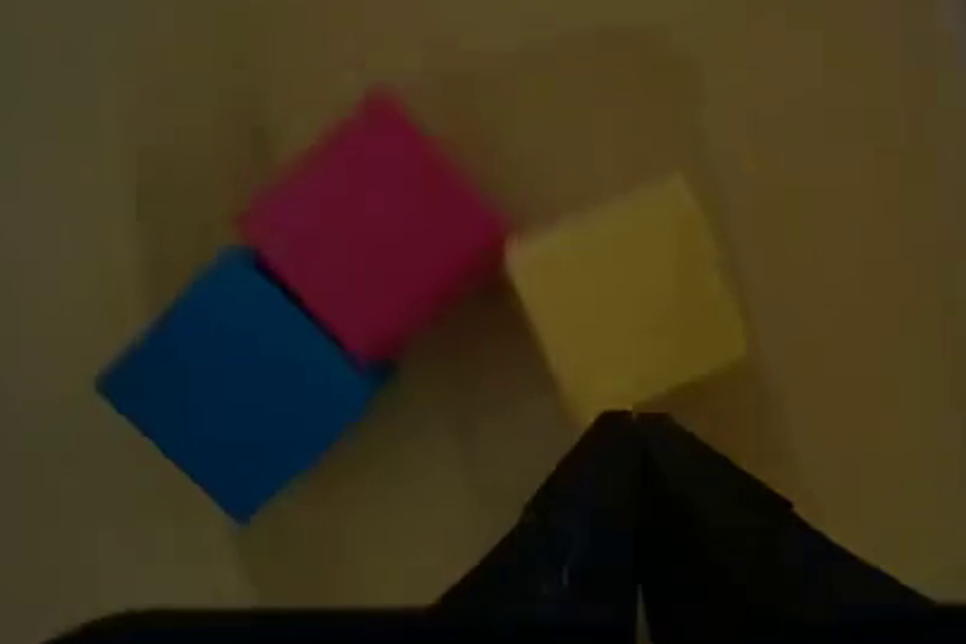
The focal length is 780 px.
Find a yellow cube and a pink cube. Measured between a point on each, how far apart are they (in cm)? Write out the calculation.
Yellow cube: pixel (626, 289), depth ≈ 11.8 cm
Pink cube: pixel (373, 220), depth ≈ 11.7 cm
Gap in the image plane ≈ 3.9 cm
Depth gap = 11.8 - 11.7 = 0.1 cm
Straight-line distance = sqrt(gap in the image plane^2 + depth gap^2) = sqrt(3.9^2 + 0.1^2) = 3.9 cm
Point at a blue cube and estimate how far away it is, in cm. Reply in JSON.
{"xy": [234, 378], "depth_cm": 11.5}
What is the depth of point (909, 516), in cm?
15.4
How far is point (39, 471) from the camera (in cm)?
14.3
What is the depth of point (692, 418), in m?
0.151
